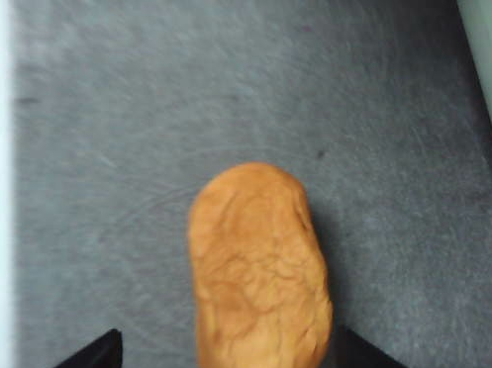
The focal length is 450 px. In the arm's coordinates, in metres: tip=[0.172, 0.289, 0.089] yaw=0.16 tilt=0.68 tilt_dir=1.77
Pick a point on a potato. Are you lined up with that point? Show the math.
Potato: pixel (260, 272)
Spot straight below the gripper: (232, 348)
Offset right in the image ≈ 0.009 m
Offset up in the image ≈ 0.025 m
Image right, in the arm's axes = (cos(yaw), sin(yaw)) = (cos(0.16), sin(0.16)) = (0.987, 0.159)
Image up, in the arm's axes = (-sin(yaw), cos(yaw)) = (-0.159, 0.987)
Move = offset right · image right + offset up · image up = 0.009 · (0.987, 0.159) + 0.025 · (-0.159, 0.987) = (0.005, 0.026) m
Target = tip + move = (0.172, 0.289) + (0.005, 0.026) = (0.177, 0.315) m
Distance to move = √(0.005² + 0.026²) = 0.026 m
Lined up (within 0.02 m)? 0.026 ≥ 0.02, so no
